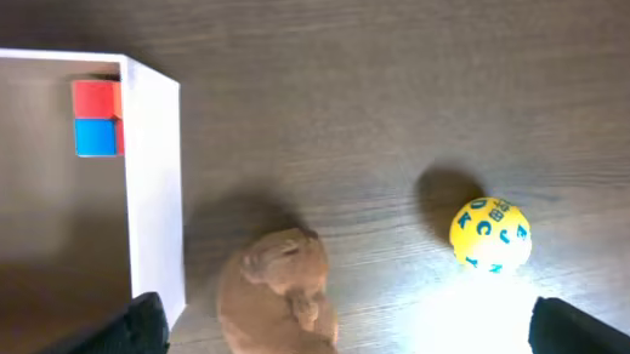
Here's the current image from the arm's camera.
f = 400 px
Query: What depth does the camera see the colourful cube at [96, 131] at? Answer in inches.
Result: approx. 10.2 in
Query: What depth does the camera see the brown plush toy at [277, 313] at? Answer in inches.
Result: approx. 10.6 in
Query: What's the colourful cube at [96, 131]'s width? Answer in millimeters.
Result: approx. 25 mm
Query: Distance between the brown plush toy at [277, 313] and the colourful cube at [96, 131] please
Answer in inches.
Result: approx. 6.8 in
